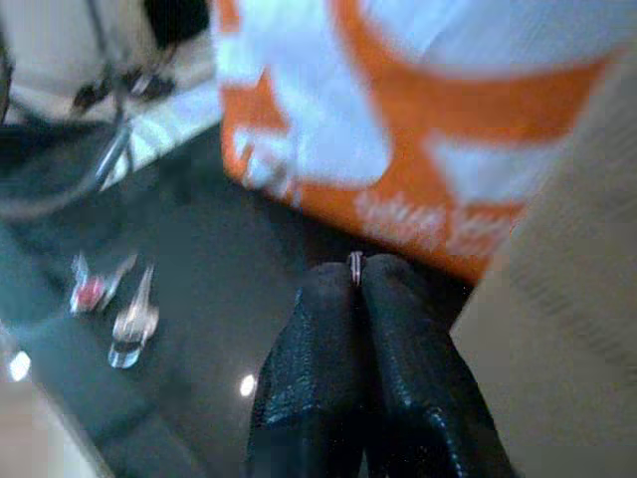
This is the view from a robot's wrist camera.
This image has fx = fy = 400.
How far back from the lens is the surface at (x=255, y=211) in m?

0.313m

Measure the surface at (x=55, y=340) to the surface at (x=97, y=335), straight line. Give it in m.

0.027m

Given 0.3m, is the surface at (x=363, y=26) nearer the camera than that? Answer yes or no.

yes

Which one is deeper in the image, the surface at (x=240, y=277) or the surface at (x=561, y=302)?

the surface at (x=240, y=277)

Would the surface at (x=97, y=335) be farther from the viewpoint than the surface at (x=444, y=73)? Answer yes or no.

yes

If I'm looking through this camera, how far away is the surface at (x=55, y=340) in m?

0.255m

